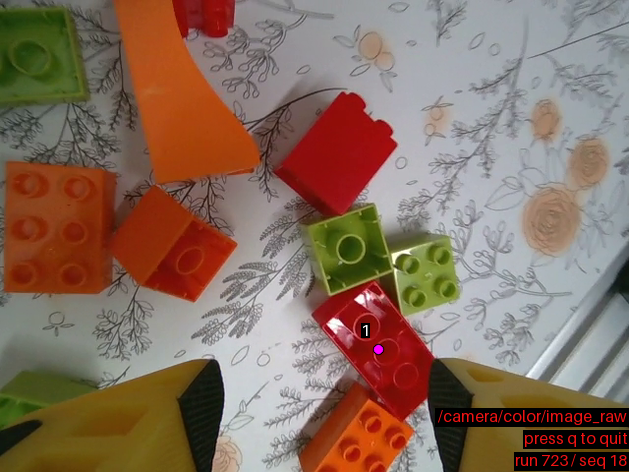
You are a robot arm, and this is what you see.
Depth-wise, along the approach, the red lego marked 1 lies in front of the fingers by 7 cm.
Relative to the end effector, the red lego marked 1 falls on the right.
